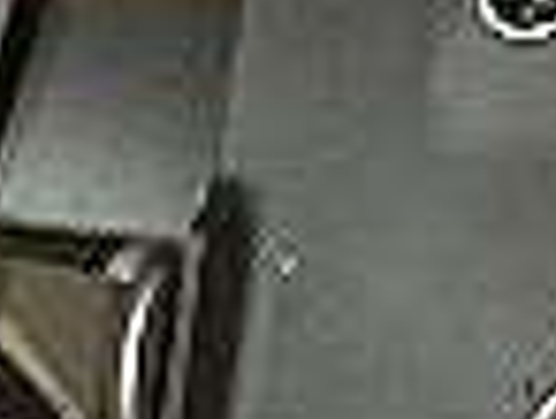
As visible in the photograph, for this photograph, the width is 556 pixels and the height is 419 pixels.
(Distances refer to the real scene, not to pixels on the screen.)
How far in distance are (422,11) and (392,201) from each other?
0.127 metres

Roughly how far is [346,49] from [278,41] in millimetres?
45

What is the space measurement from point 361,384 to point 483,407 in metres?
0.064

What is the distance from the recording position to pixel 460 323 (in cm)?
41.0

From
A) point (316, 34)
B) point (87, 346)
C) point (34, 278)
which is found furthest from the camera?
point (316, 34)

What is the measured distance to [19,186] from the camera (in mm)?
502

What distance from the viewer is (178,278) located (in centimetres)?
38.9

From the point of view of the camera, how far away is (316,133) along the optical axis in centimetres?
44.8

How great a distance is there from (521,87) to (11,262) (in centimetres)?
31.7

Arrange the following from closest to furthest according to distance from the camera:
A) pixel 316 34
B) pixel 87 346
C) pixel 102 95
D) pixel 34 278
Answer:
pixel 34 278 → pixel 87 346 → pixel 316 34 → pixel 102 95

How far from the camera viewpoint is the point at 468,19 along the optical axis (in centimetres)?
45.5

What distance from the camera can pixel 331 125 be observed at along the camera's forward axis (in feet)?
1.469

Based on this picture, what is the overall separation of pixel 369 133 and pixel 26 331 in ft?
0.813

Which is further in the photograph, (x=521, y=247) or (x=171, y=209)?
(x=171, y=209)

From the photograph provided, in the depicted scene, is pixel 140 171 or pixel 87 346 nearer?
pixel 87 346

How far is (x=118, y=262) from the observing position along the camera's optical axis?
35.7 cm

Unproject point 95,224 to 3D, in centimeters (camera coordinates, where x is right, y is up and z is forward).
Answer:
(-13.0, -1.1, 47.7)

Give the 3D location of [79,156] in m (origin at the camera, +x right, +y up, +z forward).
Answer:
(-0.150, 0.041, 0.505)

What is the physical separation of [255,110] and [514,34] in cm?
16.0

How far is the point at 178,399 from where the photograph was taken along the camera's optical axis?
0.386 m

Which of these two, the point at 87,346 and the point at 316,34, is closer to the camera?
the point at 87,346

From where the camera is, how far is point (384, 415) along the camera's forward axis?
399mm

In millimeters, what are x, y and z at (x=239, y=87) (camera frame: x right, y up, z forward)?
(-26, 82, 463)
